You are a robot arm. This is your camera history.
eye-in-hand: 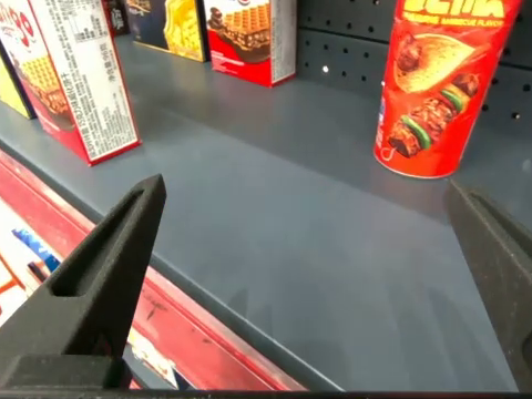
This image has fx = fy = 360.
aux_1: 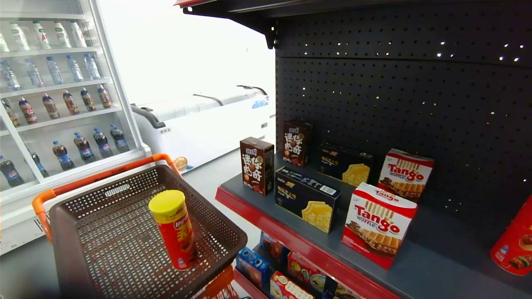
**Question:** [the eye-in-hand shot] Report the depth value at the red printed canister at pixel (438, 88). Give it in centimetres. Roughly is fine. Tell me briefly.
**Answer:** I'd say 26 cm.

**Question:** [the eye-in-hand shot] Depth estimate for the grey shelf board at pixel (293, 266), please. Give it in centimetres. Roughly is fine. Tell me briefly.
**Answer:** Around 24 cm.

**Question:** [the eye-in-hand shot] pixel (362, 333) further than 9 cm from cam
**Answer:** Yes

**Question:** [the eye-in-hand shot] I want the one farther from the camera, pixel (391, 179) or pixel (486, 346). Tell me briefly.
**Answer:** My answer is pixel (391, 179).

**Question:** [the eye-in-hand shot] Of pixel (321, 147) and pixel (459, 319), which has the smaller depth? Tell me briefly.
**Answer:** Pixel (459, 319) is in front.

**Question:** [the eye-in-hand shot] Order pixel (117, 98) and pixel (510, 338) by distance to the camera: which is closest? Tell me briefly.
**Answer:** Pixel (510, 338), I think.

